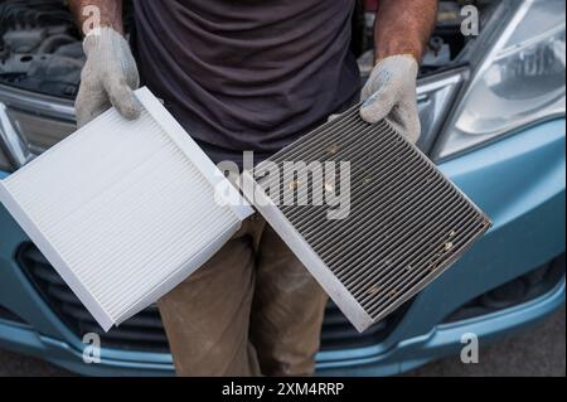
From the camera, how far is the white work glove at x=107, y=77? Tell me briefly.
Approximately 1.87m.
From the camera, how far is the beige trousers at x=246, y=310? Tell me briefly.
Approximately 2.09m.
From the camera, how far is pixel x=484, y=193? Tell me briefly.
Approximately 2.11m.
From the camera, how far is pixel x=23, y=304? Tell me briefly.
Approximately 2.18m.
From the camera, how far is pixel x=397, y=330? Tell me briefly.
Approximately 2.21m.
